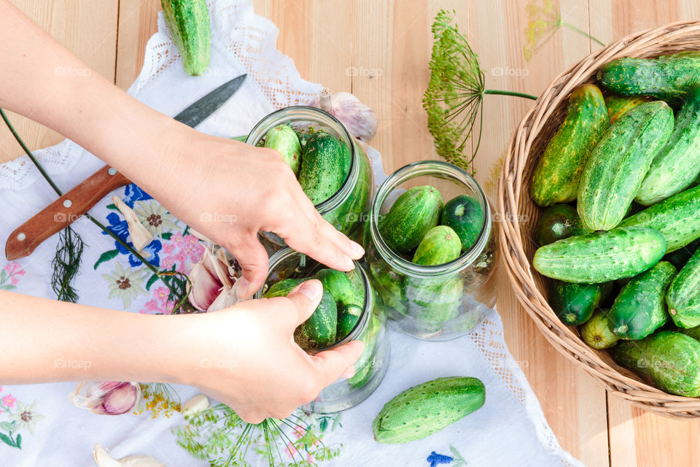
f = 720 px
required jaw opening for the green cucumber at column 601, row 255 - 3.3cm.
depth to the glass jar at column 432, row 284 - 49.0cm.
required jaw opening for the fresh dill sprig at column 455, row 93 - 9.2cm.
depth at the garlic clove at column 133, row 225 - 58.6cm.
